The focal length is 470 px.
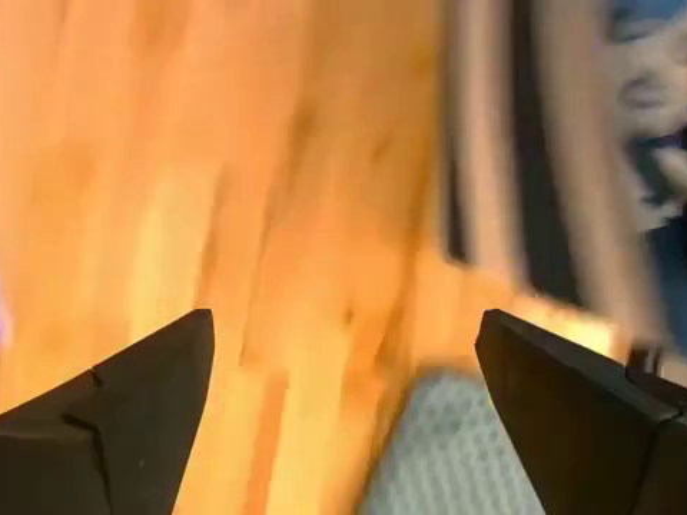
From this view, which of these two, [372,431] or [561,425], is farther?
[372,431]

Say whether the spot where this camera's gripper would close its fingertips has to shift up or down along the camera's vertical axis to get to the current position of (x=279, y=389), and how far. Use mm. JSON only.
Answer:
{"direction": "down", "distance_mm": 91}

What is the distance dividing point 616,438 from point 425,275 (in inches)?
13.42

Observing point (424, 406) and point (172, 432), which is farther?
point (424, 406)

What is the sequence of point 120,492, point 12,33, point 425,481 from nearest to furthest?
point 120,492 < point 12,33 < point 425,481

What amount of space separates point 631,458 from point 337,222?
33.1 cm

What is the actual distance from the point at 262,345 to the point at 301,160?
15.4cm

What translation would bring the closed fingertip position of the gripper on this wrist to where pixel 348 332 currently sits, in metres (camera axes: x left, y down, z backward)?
(0.000, 0.045, -0.286)

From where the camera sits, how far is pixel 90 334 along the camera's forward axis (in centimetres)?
34.9

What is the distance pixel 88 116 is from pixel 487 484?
44.0cm

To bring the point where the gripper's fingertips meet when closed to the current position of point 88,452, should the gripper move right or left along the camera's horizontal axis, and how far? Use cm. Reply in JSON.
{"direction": "left", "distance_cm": 3.5}

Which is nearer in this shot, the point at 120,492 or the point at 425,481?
the point at 120,492

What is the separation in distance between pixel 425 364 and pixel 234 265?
18.6 cm

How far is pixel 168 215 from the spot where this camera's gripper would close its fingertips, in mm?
290

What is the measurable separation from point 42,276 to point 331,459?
0.276m

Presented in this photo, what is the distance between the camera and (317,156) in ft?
1.254

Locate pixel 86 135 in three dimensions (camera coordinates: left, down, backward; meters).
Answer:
(0.196, -0.093, -0.342)

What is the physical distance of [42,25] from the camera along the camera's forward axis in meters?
0.331

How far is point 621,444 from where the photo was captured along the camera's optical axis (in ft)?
0.223

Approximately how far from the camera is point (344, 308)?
39.3cm

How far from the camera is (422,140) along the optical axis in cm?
40.2

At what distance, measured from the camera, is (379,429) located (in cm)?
40.6

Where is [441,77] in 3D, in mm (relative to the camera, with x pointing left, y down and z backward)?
(-83, -154, -403)

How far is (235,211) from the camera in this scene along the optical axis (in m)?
0.369

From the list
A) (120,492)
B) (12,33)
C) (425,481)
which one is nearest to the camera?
(120,492)

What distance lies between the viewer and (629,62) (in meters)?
0.337

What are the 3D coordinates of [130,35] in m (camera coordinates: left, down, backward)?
(0.163, -0.171, -0.345)
